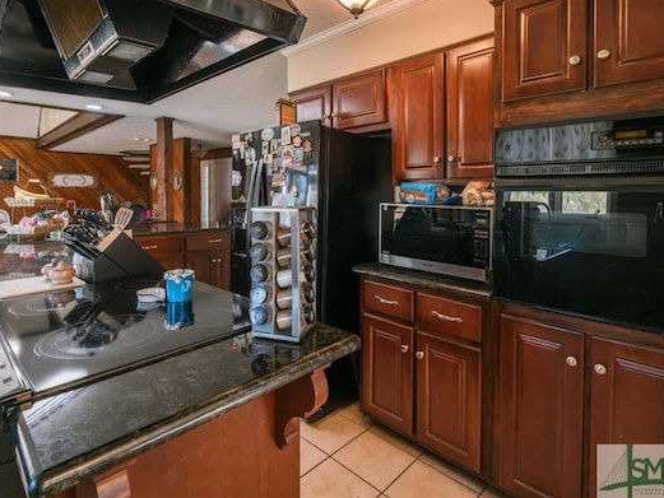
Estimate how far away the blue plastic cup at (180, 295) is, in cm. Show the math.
Opposite edges: (178, 268), (180, 328)
Actual size ≈ 19.8 cm
Apparent size = √((180 − 178)² + (328 − 268)²) = 60 px
Focal length ≈ 380 px
Depth = focal length × actual size ÷ apparent size = 380 × 19.8 ÷ 60 = 125.4 cm
